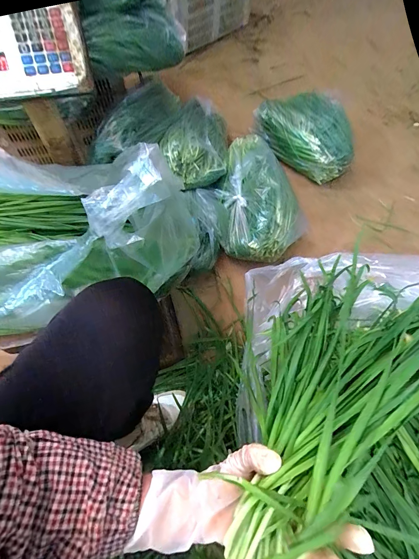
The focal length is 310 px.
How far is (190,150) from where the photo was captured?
99.5cm

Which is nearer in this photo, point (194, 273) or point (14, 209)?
point (14, 209)

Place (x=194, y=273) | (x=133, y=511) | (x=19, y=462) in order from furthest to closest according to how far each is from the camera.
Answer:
(x=194, y=273) > (x=133, y=511) > (x=19, y=462)

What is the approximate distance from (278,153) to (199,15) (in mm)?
1685

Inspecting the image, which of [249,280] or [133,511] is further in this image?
[249,280]

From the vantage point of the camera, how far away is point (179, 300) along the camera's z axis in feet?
3.009

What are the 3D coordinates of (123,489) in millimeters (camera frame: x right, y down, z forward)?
(-80, 194, 284)

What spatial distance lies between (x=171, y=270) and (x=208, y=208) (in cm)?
40.4

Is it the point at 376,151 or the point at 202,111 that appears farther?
the point at 376,151

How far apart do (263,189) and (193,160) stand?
31.3 centimetres

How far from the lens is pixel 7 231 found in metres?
0.542

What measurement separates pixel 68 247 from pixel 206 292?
21.21 inches

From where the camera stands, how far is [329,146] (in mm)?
1020

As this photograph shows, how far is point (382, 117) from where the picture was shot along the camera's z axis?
1.404m

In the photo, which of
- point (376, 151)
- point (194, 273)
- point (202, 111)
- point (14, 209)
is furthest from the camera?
point (376, 151)

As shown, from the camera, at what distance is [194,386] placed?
0.726m

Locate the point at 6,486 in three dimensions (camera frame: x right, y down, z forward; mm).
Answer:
(-155, 158, 234)

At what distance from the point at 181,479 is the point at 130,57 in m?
1.184

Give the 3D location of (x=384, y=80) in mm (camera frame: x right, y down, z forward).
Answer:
(928, -1057, 1629)

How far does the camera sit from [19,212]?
56.4cm

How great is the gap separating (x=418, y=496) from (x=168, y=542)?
30.3 centimetres

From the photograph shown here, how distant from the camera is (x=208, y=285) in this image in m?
0.927

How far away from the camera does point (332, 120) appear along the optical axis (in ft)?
3.343
